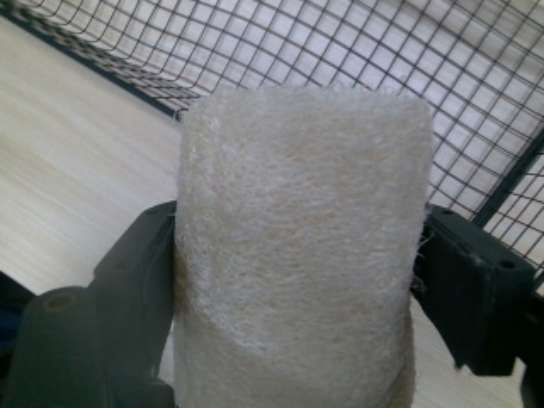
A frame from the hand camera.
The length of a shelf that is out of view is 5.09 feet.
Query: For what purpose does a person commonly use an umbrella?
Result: A person commonly uses an umbrella to stay dry in the rain.
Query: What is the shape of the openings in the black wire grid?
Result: The openings are roughly square.
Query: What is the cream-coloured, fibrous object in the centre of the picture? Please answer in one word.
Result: Loofah
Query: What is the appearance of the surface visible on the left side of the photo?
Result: It is a pale surface that resembles light-coloured wood.
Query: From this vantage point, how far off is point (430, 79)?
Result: Its depth is about 22.2 cm.
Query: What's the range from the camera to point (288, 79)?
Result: Somewhere near 23.7 cm.
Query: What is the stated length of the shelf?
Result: The stated length of the shelf is 5.09 feet.
